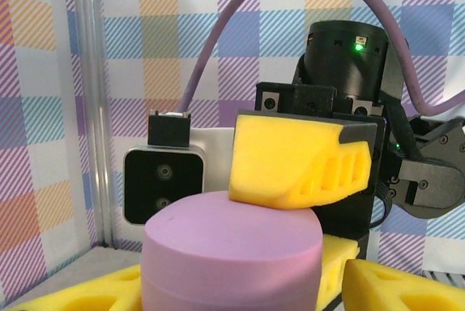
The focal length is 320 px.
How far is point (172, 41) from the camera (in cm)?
68.2
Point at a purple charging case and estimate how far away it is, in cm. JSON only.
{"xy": [231, 269], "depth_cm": 5.9}
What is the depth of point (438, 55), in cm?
57.8
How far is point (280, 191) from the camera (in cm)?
8.2
